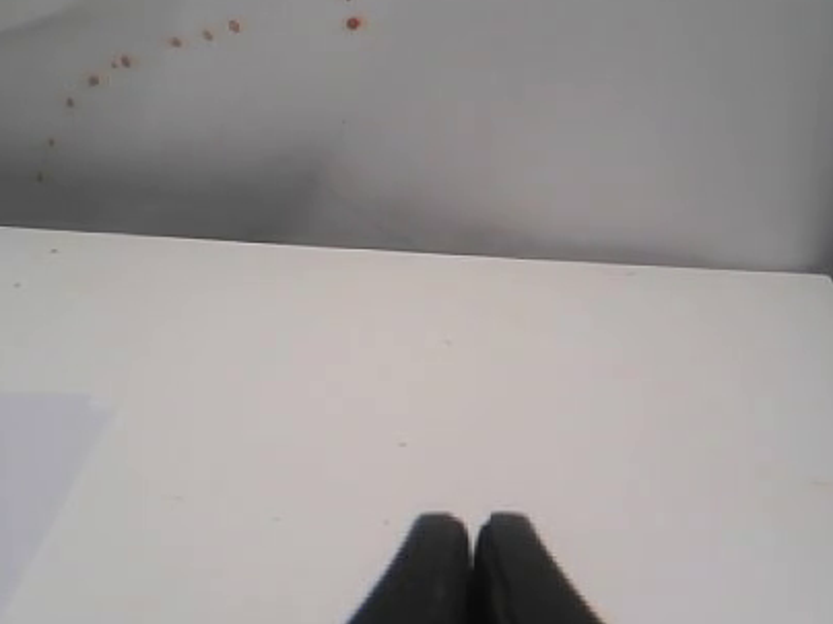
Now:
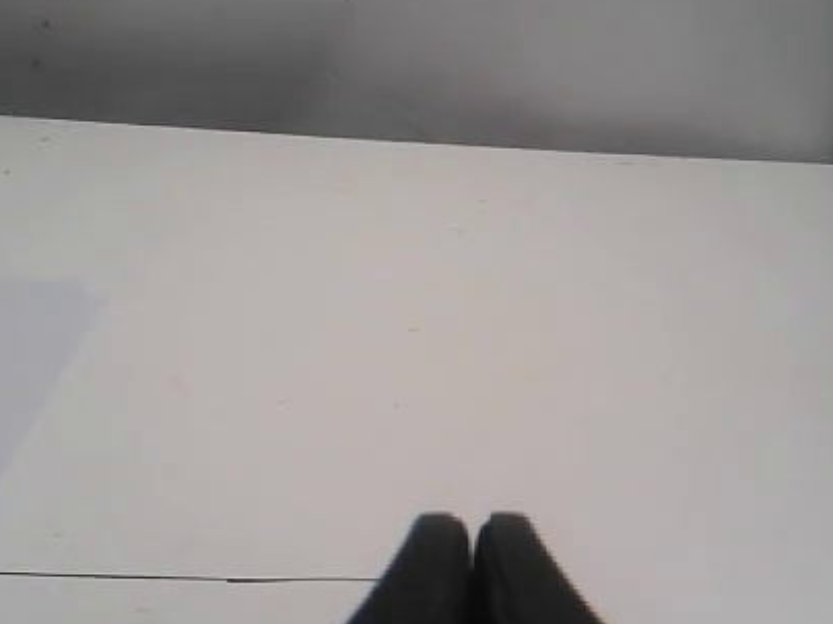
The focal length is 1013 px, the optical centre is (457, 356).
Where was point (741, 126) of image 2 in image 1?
[717, 234]
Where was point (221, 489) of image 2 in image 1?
[220, 609]
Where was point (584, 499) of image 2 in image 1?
hidden
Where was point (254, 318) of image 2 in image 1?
[252, 433]
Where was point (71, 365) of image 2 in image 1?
[77, 484]
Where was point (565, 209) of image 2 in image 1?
[550, 319]
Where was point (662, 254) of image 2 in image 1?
[642, 364]
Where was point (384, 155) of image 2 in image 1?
[377, 266]
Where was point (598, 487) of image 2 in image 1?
hidden
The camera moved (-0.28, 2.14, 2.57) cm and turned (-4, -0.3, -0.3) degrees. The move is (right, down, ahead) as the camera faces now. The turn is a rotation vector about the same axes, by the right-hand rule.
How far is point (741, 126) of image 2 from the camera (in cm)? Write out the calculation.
Match in image 1: (717, 234)
Lens distortion: small
With the camera's turn undone = (717, 234) rotated by (4, 0.3, 0.3) degrees = (726, 163)
Parallax in y = 163 - 126 = 37 px
Pixels from centre = 163 - 356 = -193 px
Depth = (focal length * move down - pixels from centre * move ahead) / parallax = (1013 * 2.14 - (-193) * 2.57) / 37 = (2167.82 - (-496.01)) / 37 = 2663.83 / 37 = 72.0 cm
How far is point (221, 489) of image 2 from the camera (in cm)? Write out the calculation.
Match in image 1: (220, 609)
Lens distortion: small
With the camera's turn undone = (220, 609) rotated by (4, 0.3, 0.3) degrees = (228, 534)
Parallax in y = 534 - 489 = 45 px
Pixels from centre = 534 - 356 = 178 px
Depth = (focal length * move down - pixels from centre * move ahead) / parallax = (1013 * 2.14 - 178 * 2.57) / 45 = (2167.82 - 457.46) / 45 = 1710.36 / 45 = 38.0 cm
